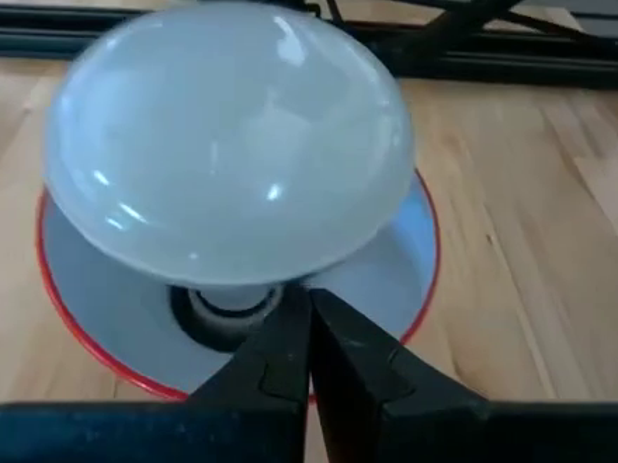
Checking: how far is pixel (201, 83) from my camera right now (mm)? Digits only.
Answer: 114
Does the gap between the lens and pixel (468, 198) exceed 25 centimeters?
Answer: Yes
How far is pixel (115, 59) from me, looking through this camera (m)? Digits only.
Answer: 0.12
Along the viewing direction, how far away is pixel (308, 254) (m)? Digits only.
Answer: 0.10
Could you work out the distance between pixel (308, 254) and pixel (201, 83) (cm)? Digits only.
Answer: 5
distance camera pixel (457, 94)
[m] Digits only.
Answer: 0.44
